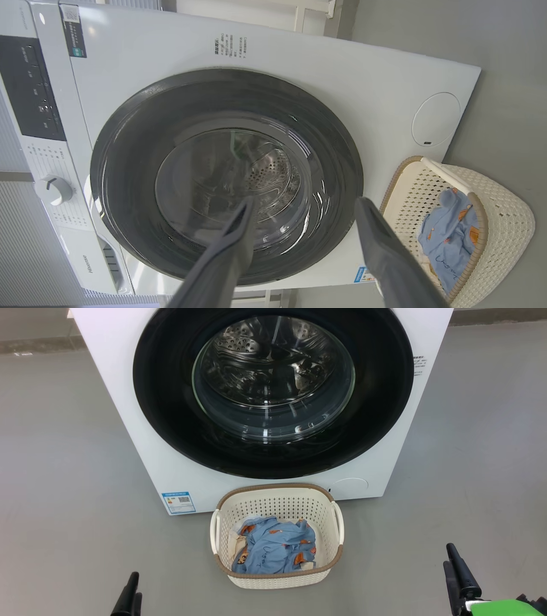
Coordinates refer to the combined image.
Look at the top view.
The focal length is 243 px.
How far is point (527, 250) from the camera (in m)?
0.375
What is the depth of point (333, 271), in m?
0.621
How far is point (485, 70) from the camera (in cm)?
46.4
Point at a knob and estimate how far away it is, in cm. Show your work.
Pixel: (53, 189)
Edge pixels: (47, 175), (60, 204)
Size in pixels = sqrt((60 - 47)^2 + (204 - 175)^2) = 32 px
True size: about 5.3 cm
Depth = focal length * true size / size in pixels = 243 * 5.3 / 32 = 40.2 cm
